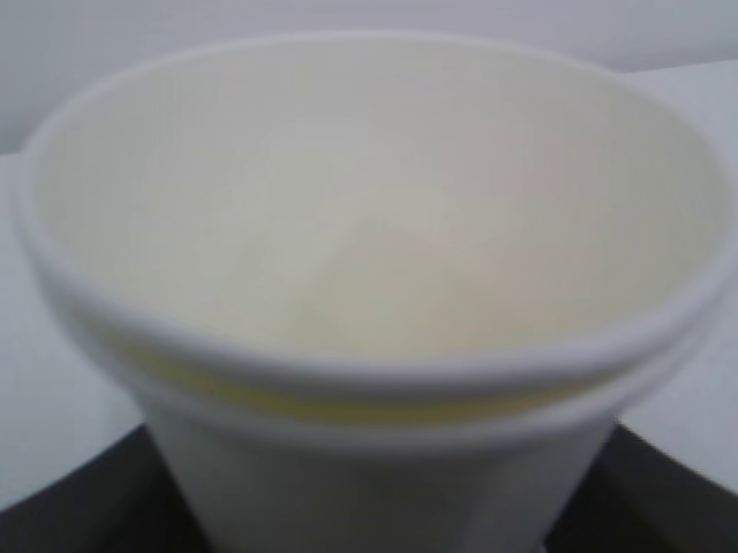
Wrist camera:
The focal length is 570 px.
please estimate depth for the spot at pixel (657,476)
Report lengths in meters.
roughly 0.077 meters

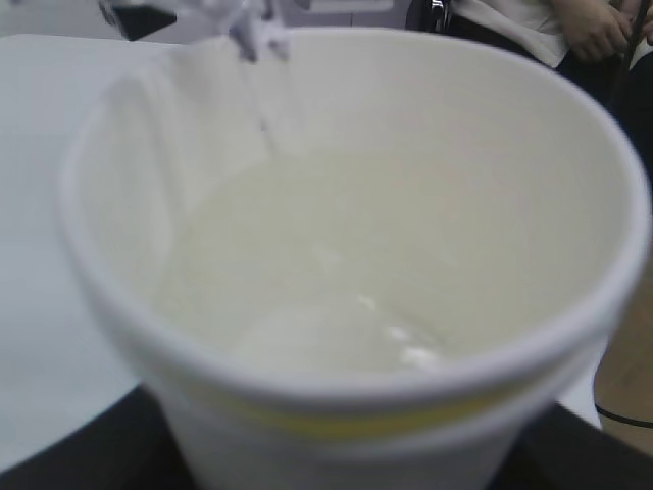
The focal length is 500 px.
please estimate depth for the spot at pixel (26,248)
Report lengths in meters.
roughly 0.316 meters

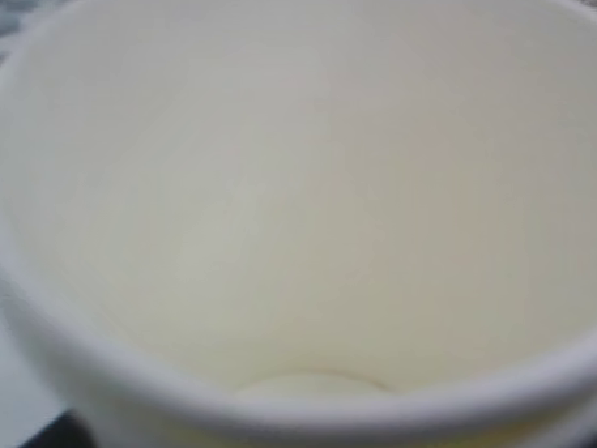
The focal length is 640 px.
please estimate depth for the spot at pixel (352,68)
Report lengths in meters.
roughly 0.123 meters

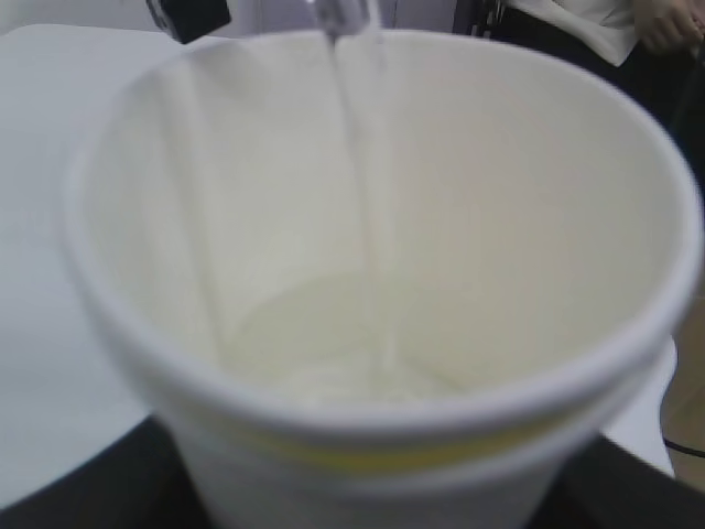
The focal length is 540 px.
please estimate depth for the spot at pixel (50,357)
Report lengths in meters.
roughly 0.264 meters

